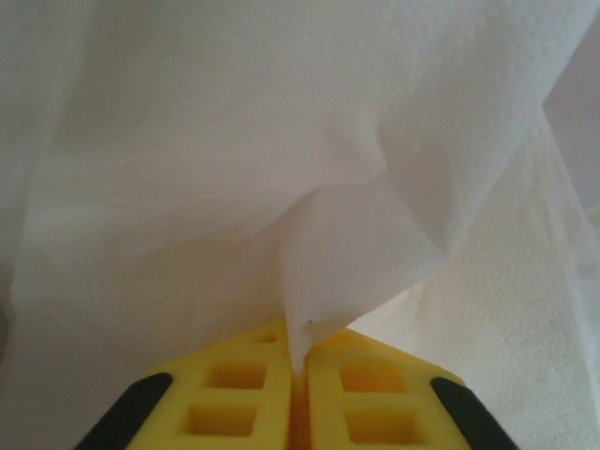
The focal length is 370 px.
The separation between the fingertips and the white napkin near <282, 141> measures 5 centimetres.
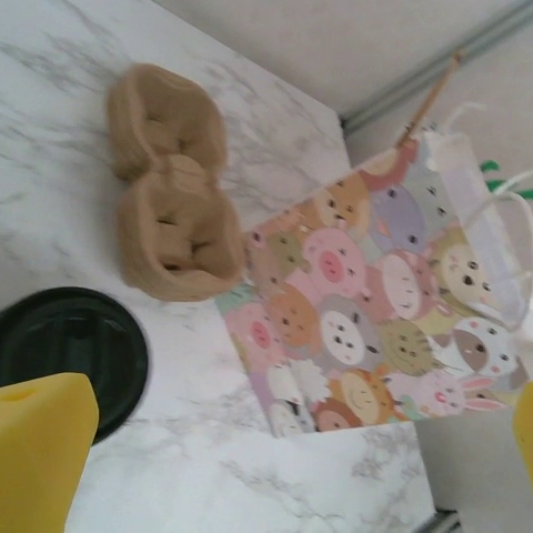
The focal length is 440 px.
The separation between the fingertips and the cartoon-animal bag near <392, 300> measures 25 centimetres.
